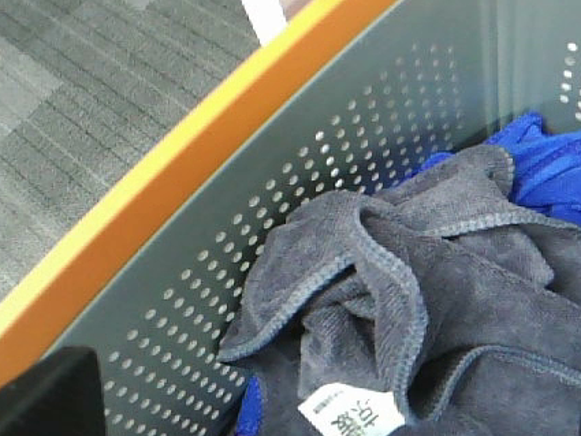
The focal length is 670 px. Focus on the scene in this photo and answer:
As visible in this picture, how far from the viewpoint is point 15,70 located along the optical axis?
1745mm

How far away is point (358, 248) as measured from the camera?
22.1cm

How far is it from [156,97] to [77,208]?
1.009 feet

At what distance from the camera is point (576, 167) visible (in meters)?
0.330

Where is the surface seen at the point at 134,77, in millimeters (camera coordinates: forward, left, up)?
(1621, 364, 331)

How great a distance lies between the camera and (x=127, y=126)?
1552 millimetres

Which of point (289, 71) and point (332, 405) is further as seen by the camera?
point (289, 71)

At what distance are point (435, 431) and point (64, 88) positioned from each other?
5.132 feet

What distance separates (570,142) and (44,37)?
5.515 ft

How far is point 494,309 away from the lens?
24.8 cm

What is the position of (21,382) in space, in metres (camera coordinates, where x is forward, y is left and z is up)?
(0.104, 0.039, -0.024)

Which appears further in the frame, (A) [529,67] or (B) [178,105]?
(B) [178,105]

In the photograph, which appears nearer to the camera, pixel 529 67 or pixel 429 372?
pixel 429 372

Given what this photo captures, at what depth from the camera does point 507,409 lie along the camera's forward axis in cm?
25.1

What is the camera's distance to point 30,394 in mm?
99

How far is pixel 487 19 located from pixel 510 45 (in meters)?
0.027

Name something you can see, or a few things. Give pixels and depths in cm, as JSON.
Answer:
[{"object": "grey perforated basket", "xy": [360, 135], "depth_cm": 31.5}, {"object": "towel", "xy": [455, 316], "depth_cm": 24.9}]

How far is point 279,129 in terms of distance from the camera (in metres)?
0.271
